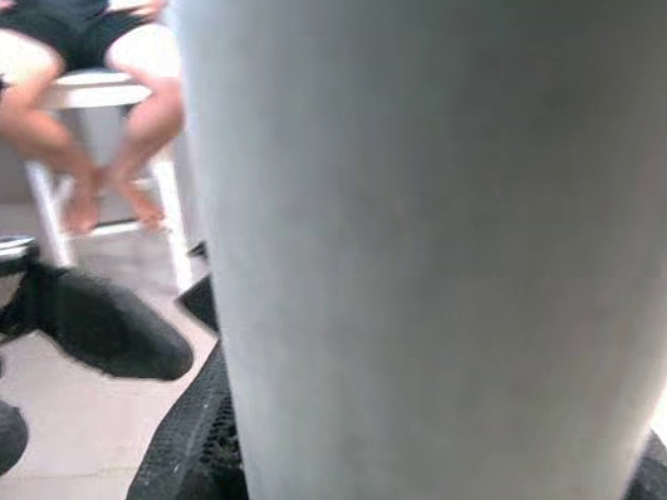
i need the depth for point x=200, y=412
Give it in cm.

Looks like 6.5 centimetres.

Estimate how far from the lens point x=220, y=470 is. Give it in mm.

61 millimetres, roughly.

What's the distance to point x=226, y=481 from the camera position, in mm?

I'd say 61 millimetres.

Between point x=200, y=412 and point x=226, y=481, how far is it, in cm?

They're about 0.9 centimetres apart.

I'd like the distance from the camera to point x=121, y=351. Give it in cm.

About 17.4 centimetres.

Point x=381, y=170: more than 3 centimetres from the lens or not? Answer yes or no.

Yes

